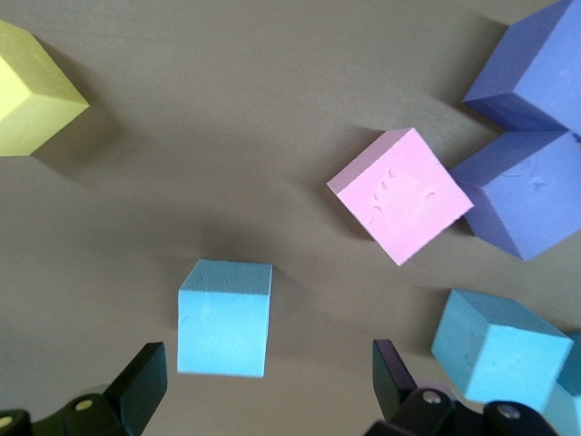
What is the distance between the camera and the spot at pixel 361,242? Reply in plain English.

The spot at pixel 361,242 is at a depth of 27.6 cm.

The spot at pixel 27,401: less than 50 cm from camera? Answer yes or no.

yes

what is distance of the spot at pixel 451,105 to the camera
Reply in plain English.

The z-distance from the camera to the spot at pixel 451,105 is 25.6 cm.

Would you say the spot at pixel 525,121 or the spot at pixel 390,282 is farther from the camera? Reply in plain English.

Between the spot at pixel 390,282 and the spot at pixel 525,121, the one that lies farther from the camera is the spot at pixel 390,282.

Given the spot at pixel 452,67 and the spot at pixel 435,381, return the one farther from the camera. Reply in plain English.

Checking the spot at pixel 452,67 against the spot at pixel 435,381, the farther from the camera turns out to be the spot at pixel 435,381.

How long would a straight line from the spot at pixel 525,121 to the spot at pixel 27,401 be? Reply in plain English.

The vector from the spot at pixel 525,121 to the spot at pixel 27,401 has a length of 44.9 cm.

